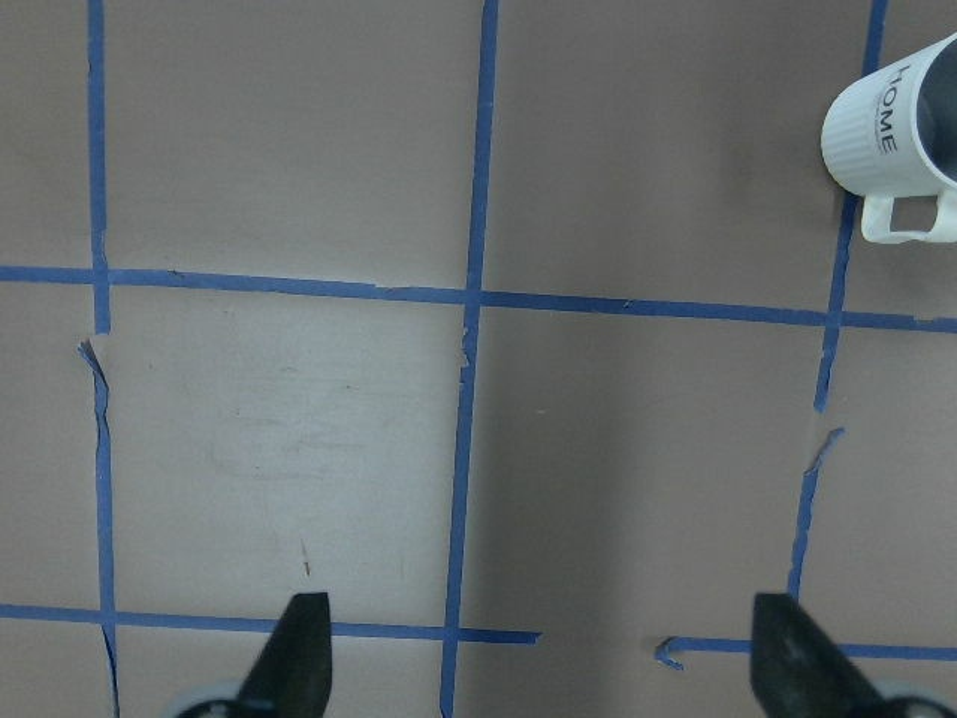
Depth aside, aligning with the cup at (888, 135) needs a move of 20 cm to the right and 15 cm up.
Looking down the gripper's axis, the fingertips are behind the cup at (888, 135) by 23 cm.
